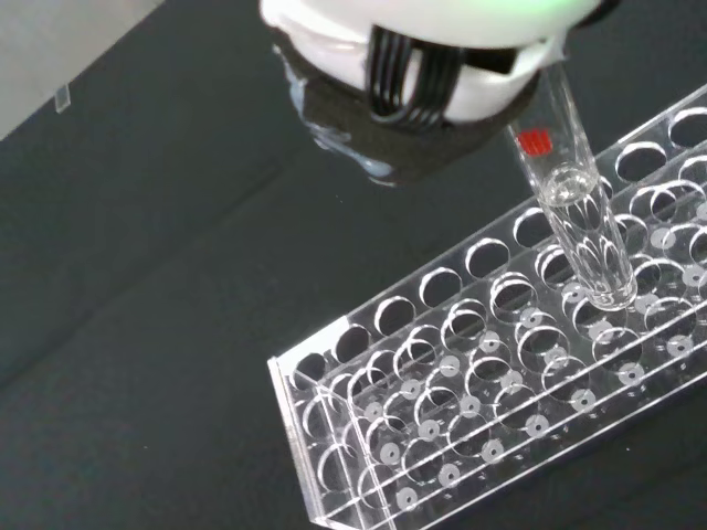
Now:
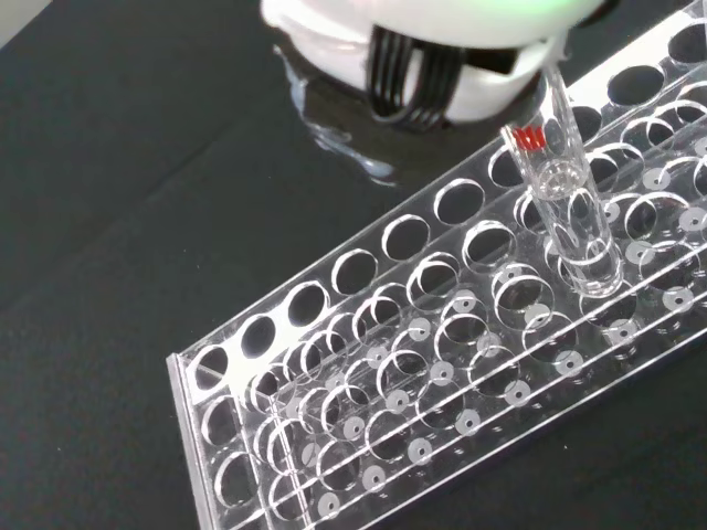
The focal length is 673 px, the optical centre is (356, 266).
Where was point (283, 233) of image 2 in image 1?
[355, 254]
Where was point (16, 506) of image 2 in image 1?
[103, 498]
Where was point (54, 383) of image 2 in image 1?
[139, 387]
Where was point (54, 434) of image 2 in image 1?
[140, 433]
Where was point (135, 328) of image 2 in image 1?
[215, 338]
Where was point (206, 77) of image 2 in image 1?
[279, 111]
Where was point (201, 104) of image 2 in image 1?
[275, 135]
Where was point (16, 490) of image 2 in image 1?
[103, 484]
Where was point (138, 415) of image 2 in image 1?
[220, 417]
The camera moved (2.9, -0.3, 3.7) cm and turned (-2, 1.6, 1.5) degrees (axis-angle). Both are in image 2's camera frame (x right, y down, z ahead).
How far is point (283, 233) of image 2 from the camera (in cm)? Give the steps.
Match in image 1: (355, 254)
Lens distortion: small
With the camera's turn undone = (355, 254) rotated by (2, -1.6, -1.5) degrees = (336, 231)
Disparity in x = 336 - 283 = 53 px
Pixels from centre = 336 - 356 = -20 px
Depth = (focal length * move right - pixels from centre * move ahead) / disparity = (673 * 2.9 - (-20) * 3.7) / 53 = (1951.7 - (-74)) / 53 = 2025.7 / 53 = 38.2 cm
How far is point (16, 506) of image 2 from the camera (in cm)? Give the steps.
Match in image 1: (103, 498)
Lens distortion: small
With the camera's turn undone = (103, 498) rotated by (2, -1.6, -1.5) degrees = (90, 481)
Disparity in x = 90 - 16 = 74 px
Pixels from centre = 90 - 356 = -266 px
Depth = (focal length * move right - pixels from centre * move ahead) / disparity = (673 * 2.9 - (-266) * 3.7) / 74 = (1951.7 - (-984.2)) / 74 = 2935.9 / 74 = 39.7 cm
